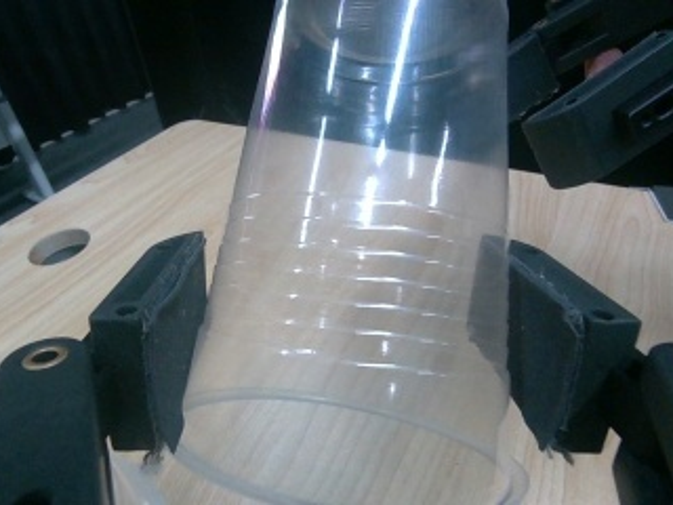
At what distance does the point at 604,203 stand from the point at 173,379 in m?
0.375

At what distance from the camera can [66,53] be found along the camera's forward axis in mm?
2010

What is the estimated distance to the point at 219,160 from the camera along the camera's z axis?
465 mm

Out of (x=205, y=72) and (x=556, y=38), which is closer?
(x=556, y=38)

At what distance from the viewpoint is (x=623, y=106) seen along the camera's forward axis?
4.73 inches

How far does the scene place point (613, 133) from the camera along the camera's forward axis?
0.405ft

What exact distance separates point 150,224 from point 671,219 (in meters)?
0.399

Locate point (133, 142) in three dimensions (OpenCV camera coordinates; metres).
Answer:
(-0.929, -0.505, 2.016)

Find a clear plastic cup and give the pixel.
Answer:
(358,243)

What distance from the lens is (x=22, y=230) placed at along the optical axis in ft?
1.265

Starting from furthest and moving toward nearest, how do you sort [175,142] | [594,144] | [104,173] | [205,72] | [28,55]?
1. [28,55]
2. [205,72]
3. [175,142]
4. [104,173]
5. [594,144]

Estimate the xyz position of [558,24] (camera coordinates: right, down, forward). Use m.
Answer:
(0.080, -0.082, 0.171)

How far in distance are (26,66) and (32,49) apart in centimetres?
8.0

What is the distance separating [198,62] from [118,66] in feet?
3.894

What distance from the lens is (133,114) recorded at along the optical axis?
7.524 feet

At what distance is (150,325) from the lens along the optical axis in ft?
0.231

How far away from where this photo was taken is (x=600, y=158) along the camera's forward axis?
12.5cm

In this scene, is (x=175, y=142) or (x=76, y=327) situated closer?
(x=76, y=327)
